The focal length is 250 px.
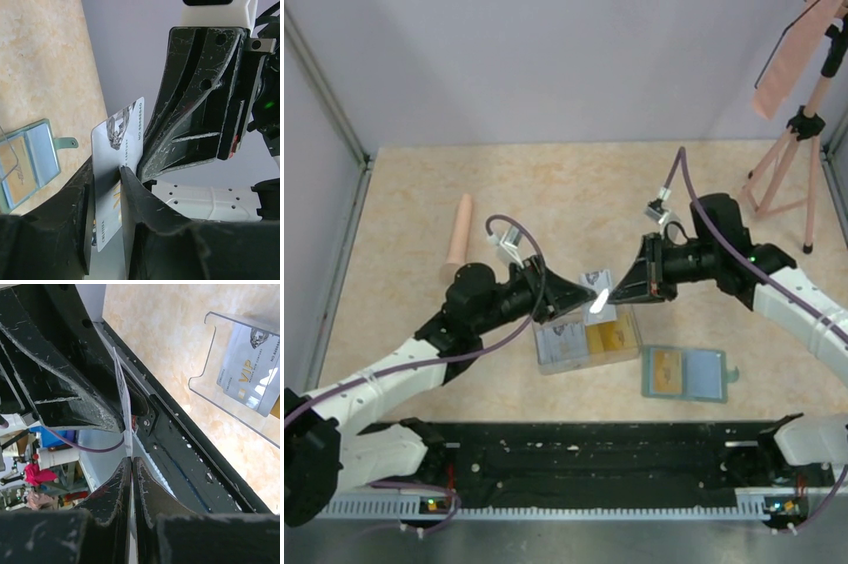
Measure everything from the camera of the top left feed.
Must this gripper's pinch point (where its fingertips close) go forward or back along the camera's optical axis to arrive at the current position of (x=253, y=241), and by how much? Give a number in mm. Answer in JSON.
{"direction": "back", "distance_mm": 114}

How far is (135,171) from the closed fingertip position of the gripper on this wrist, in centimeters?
2.9

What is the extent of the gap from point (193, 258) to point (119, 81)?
2.451 feet

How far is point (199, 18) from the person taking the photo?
0.197 metres

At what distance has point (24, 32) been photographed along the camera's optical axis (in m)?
0.398

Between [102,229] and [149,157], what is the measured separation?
0.056 metres

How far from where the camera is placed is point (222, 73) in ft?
0.605

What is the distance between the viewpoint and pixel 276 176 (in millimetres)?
765

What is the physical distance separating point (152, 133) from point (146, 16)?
60.0cm

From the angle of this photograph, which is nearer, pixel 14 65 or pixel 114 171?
pixel 114 171

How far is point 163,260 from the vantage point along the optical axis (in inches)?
2.12

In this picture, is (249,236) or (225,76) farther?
(225,76)

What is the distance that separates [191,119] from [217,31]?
2.53 inches

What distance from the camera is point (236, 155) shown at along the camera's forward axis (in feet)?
2.495

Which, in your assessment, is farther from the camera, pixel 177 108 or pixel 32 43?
pixel 32 43

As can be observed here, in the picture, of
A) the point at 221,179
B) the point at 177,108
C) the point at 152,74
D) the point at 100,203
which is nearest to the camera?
the point at 100,203

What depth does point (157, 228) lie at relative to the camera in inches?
2.56

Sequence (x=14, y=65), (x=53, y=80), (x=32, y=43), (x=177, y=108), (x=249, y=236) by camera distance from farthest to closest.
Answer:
1. (x=53, y=80)
2. (x=32, y=43)
3. (x=14, y=65)
4. (x=177, y=108)
5. (x=249, y=236)

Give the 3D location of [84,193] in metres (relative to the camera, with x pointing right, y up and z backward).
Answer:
(-0.024, -0.023, -0.105)

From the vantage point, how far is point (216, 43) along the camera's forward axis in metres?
0.186

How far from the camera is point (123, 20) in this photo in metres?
0.694

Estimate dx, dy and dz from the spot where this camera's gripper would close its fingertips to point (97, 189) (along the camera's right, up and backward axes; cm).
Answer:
(-0.3, -0.7, 1.4)

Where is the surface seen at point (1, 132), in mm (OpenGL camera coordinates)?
(-195, 10, -331)

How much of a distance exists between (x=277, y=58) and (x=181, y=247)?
24.8 cm

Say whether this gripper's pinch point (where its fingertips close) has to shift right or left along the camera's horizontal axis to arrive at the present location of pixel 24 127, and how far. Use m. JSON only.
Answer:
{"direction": "left", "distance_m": 0.162}

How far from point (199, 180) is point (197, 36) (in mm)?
665

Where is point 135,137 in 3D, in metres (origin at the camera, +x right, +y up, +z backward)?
(-0.003, 0.002, -0.163)
